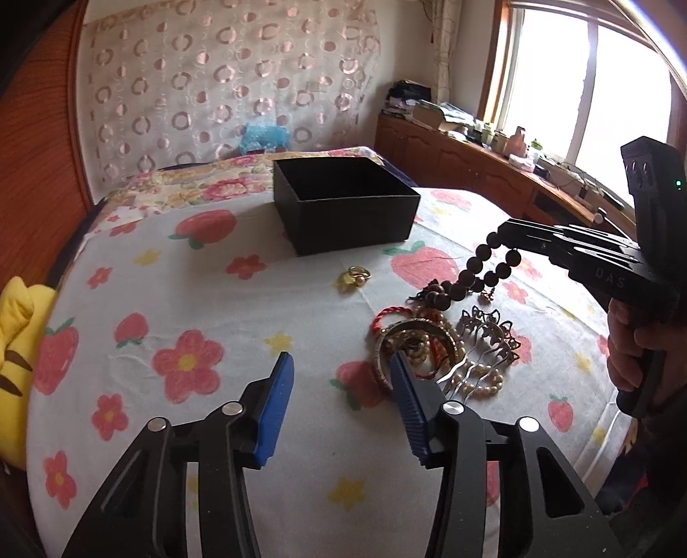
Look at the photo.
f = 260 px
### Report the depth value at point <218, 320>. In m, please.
0.181 m

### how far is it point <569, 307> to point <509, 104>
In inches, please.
80.2 in

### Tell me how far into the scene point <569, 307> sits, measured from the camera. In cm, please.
24.5 cm

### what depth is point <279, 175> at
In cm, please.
25.4 cm

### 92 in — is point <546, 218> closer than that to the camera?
yes

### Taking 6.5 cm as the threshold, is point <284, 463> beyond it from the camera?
yes

